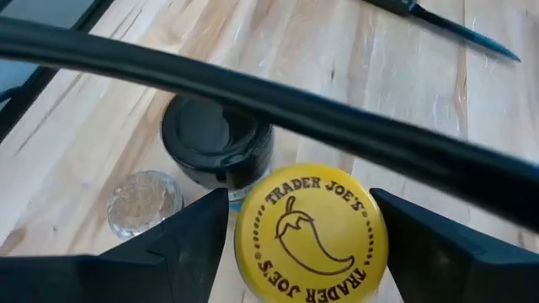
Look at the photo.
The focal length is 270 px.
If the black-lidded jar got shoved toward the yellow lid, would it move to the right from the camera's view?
yes
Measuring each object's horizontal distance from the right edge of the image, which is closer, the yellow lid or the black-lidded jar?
the yellow lid
